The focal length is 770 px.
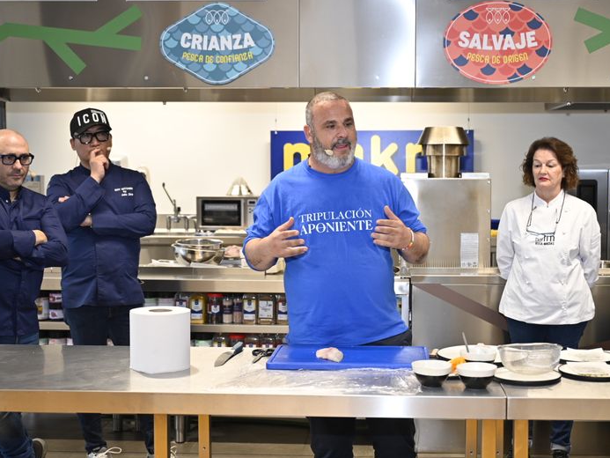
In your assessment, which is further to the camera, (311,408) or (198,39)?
(198,39)

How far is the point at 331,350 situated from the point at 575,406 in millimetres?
771

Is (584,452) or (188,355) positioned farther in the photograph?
(584,452)

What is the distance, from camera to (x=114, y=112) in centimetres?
784

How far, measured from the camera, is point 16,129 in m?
8.11

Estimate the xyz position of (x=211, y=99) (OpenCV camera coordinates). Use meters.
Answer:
(-0.55, -0.78, 4.63)

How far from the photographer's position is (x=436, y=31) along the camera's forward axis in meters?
4.04

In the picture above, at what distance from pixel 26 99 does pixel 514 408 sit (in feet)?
12.3

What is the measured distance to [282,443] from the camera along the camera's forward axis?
174 inches

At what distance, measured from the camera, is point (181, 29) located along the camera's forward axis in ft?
13.6

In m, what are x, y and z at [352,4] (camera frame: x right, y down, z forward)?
(0.25, -1.19, 4.05)

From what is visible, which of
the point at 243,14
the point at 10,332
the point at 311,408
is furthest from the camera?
the point at 243,14

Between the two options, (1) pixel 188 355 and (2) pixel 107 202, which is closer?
(1) pixel 188 355

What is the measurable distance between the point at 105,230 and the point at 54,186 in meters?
0.35

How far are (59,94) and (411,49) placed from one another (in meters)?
2.09

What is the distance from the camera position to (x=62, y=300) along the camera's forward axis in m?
3.95

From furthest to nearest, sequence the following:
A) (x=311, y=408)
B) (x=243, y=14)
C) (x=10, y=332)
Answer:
(x=243, y=14)
(x=10, y=332)
(x=311, y=408)

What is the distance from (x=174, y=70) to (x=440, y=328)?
2025 millimetres

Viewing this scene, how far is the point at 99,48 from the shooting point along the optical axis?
13.8 feet

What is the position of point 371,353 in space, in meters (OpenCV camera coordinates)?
(0.22, 0.41, 2.52)

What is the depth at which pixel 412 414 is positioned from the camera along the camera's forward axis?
2091mm

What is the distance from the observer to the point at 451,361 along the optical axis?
7.64ft

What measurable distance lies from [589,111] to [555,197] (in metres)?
4.05
